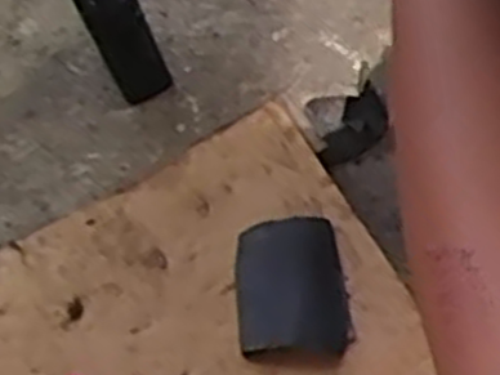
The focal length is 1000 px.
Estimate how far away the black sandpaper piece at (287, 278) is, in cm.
49.8
